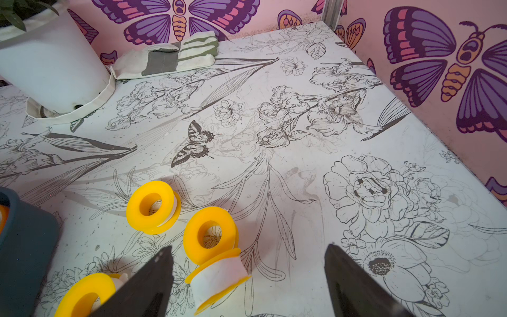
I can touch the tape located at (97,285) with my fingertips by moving 154 mm to the left, 103 mm down and 43 mm forward.
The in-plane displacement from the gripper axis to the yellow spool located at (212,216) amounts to 45 mm to the left and 64 mm down.
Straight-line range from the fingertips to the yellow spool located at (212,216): 121 mm.
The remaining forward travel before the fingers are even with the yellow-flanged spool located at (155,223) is 89 mm.
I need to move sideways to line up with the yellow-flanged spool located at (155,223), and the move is 110 mm to the left.
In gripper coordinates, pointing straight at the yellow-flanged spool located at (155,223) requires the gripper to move down.
